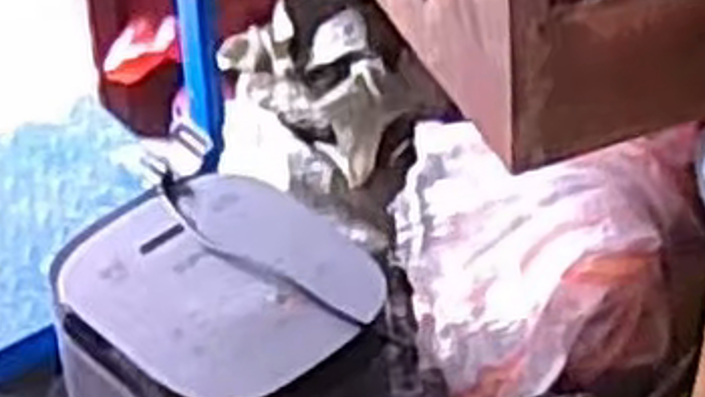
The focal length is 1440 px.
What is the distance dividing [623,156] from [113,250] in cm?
48.1

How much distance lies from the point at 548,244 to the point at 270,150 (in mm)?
362

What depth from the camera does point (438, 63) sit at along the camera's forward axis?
89.8 centimetres

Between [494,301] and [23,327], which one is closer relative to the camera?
[494,301]

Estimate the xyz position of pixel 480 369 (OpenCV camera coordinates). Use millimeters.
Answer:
(115, 155, 1308)

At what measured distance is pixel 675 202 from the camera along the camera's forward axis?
52.07 inches

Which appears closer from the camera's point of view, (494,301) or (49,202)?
(494,301)

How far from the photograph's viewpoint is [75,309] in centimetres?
131.6

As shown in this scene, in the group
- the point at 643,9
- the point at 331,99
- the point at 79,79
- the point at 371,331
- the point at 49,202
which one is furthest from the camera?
the point at 79,79

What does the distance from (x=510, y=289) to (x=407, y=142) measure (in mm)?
227

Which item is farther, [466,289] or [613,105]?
[466,289]

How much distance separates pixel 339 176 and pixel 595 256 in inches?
11.92

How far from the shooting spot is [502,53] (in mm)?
788

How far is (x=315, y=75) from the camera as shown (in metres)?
1.528

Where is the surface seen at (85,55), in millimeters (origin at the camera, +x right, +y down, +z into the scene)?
(-347, -186, 1860)

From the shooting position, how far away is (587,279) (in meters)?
1.298

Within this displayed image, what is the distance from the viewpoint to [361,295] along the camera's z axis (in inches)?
51.55

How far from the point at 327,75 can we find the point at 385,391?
1.122 ft

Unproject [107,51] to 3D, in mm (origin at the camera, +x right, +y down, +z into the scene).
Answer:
(-305, -184, 1789)

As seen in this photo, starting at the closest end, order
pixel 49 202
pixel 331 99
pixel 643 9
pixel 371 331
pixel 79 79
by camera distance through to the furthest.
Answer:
1. pixel 643 9
2. pixel 371 331
3. pixel 331 99
4. pixel 49 202
5. pixel 79 79

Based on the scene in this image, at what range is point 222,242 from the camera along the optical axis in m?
1.360

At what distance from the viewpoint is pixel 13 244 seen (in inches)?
62.54

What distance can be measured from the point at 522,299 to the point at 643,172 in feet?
0.551
